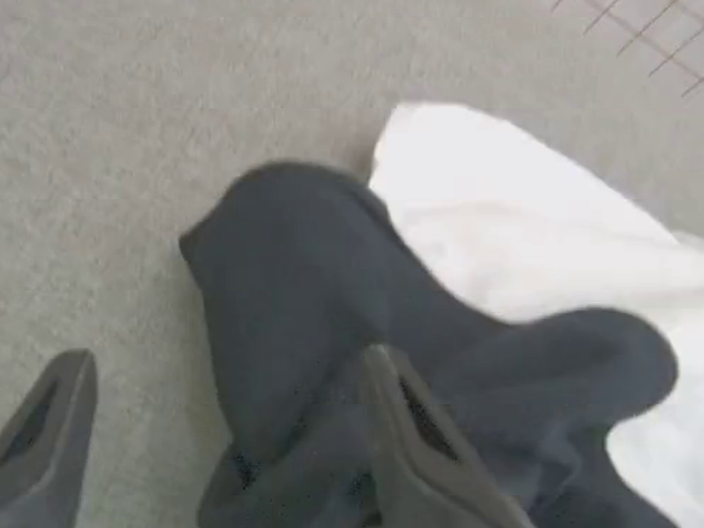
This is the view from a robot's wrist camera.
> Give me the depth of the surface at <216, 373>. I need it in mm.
about 190 millimeters
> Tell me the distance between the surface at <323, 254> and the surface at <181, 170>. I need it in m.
about 0.071 meters
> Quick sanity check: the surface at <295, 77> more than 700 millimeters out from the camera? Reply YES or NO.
NO
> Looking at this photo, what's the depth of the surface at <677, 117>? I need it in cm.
about 43.6 centimeters
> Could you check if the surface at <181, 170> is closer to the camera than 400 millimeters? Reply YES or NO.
YES
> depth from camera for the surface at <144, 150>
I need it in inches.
about 9.4 inches
